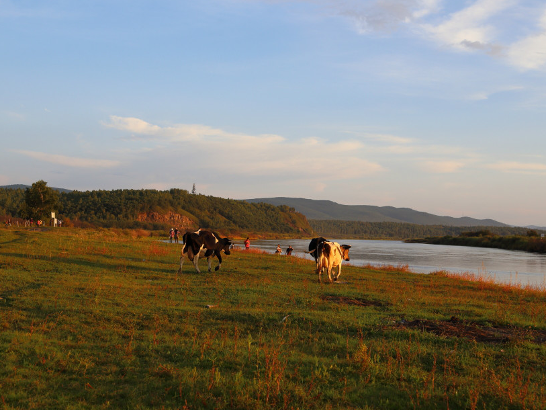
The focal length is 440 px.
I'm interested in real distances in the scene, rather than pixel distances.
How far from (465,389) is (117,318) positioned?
26.8 ft

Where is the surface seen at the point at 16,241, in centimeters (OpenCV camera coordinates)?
(-1832, 263, 3068)

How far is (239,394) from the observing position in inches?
269

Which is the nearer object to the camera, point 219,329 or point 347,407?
point 347,407

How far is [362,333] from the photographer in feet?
35.8

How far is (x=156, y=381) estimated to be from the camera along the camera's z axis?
287 inches

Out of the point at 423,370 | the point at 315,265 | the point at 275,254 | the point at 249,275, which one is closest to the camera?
the point at 423,370

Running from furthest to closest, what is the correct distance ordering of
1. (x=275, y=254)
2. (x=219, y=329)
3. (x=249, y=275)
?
(x=275, y=254), (x=249, y=275), (x=219, y=329)

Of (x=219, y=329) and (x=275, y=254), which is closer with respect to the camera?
(x=219, y=329)

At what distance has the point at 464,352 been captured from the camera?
31.3 feet

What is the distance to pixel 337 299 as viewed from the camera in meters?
16.4

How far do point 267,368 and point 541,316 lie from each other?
1100cm

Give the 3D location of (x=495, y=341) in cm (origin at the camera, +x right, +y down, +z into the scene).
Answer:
(542, 332, 1078)

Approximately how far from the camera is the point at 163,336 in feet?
32.2

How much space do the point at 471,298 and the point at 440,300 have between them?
290 cm

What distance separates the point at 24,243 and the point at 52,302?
783 inches

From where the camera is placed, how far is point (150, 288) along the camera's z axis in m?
16.6

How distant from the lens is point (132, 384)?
23.6ft

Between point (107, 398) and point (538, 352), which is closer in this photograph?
point (107, 398)

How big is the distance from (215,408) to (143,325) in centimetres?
501

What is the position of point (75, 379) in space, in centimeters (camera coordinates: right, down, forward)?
(-332, 294, 726)

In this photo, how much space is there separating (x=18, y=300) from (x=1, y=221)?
2938 inches

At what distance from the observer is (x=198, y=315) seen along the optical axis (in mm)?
12050
